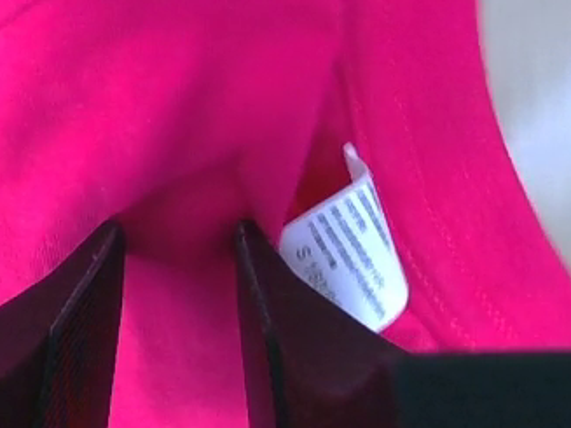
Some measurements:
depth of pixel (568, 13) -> Roughly 13.2 centimetres.
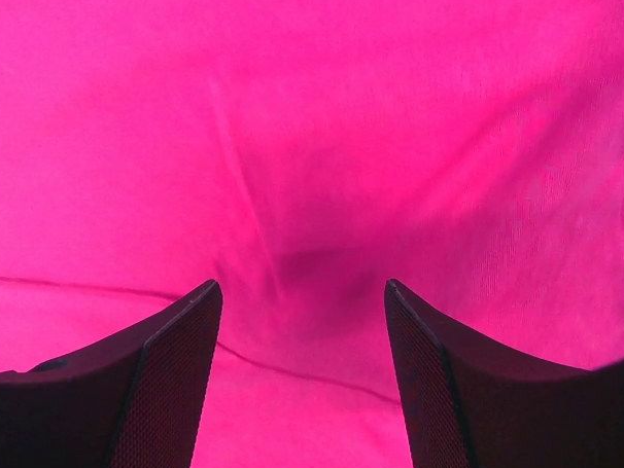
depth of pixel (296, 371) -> Roughly 19.4 centimetres.
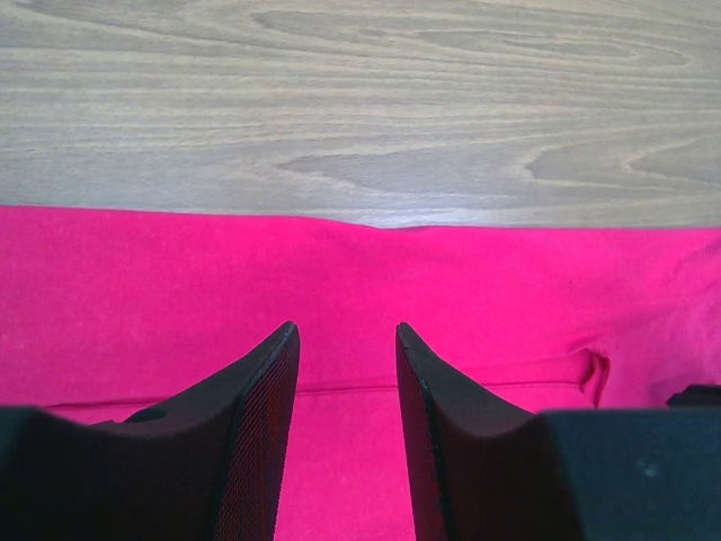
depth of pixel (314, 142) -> Roughly 28.5 centimetres.
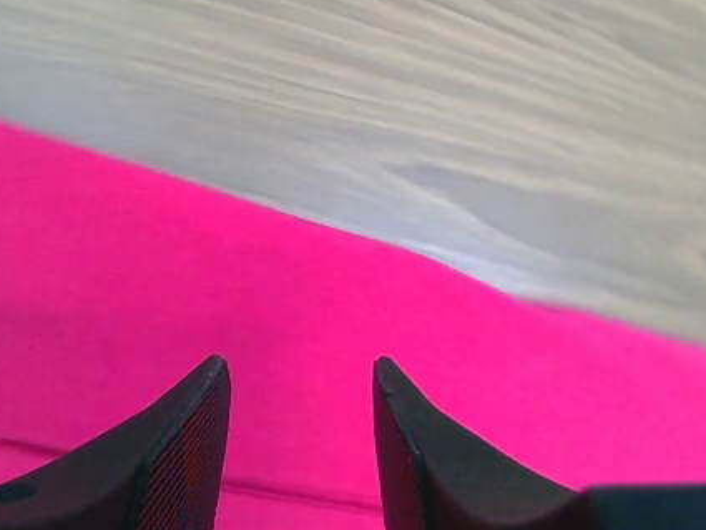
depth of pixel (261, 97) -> Roughly 25.7 centimetres.
